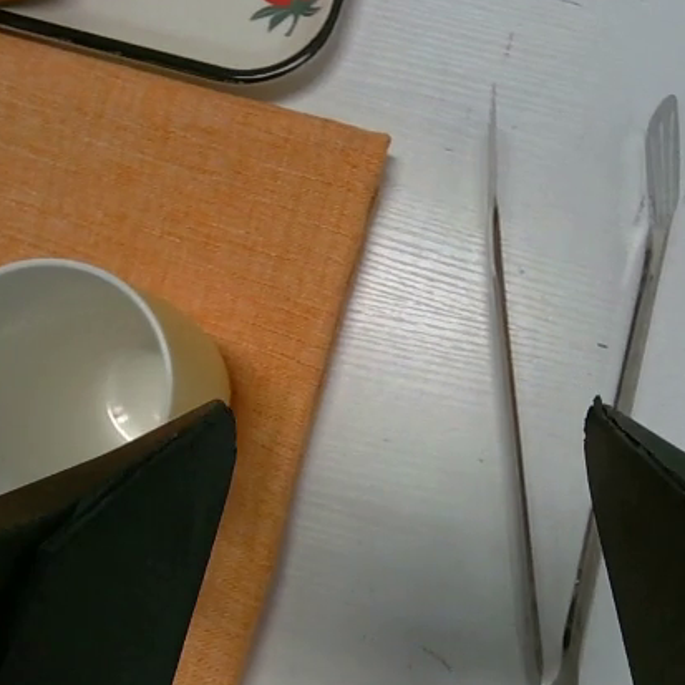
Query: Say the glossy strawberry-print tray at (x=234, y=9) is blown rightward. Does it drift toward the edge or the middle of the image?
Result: the middle
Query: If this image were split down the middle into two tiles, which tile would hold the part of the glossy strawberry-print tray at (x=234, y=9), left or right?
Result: left
